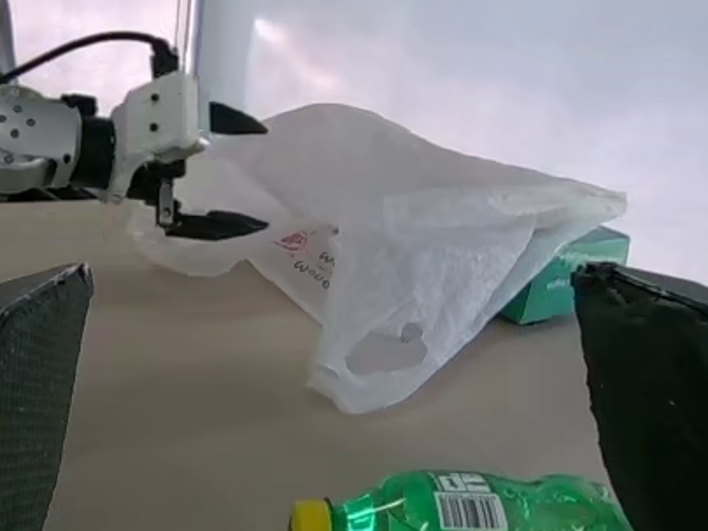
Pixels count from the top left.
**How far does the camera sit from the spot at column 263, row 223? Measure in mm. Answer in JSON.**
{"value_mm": 569}

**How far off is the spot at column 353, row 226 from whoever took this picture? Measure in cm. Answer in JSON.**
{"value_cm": 47.9}

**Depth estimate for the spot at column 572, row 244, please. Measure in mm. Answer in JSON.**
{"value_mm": 611}

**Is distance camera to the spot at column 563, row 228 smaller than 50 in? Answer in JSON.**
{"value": true}

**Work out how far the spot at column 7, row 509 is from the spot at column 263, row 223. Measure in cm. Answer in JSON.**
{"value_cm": 50.5}

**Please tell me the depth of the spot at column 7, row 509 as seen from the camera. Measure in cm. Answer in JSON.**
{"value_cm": 7.0}

